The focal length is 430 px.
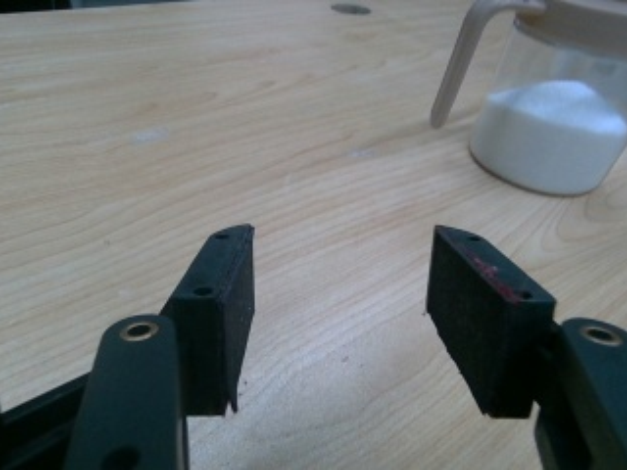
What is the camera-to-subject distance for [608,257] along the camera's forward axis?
205mm

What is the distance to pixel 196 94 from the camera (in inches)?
11.55

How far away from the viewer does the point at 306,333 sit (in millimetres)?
155

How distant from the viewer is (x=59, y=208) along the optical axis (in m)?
0.192

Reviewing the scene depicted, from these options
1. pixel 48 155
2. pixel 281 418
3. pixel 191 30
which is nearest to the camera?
pixel 281 418

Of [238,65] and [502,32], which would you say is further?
[502,32]

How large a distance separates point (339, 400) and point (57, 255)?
0.126m

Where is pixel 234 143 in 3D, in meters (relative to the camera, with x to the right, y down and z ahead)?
(-0.047, -0.054, 0.249)

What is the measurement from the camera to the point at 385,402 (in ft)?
0.451

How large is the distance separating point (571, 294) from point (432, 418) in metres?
0.093

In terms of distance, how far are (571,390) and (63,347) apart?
5.70 inches

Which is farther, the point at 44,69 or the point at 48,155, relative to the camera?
the point at 44,69

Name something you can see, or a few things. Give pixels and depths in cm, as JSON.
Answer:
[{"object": "jar", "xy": [563, 126], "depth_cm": 21.7}]

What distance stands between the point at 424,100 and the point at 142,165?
0.693ft

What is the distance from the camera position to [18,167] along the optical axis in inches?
8.34

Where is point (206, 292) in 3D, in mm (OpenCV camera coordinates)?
(-19, 10, 73)

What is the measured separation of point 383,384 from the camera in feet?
0.467

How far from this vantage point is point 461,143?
27.7cm
